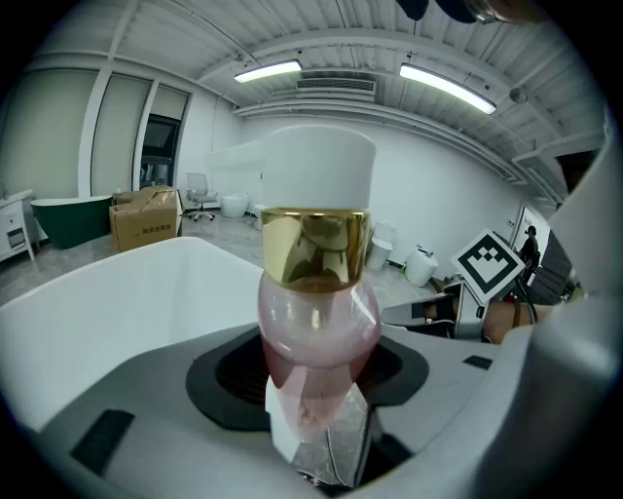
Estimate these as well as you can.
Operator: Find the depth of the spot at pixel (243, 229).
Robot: about 8.3ft
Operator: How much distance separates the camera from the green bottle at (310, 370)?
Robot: green bottle not found
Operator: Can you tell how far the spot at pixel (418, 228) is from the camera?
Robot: about 7.4ft
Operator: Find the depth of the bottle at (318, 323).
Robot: about 0.3ft
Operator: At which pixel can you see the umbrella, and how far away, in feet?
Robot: not found
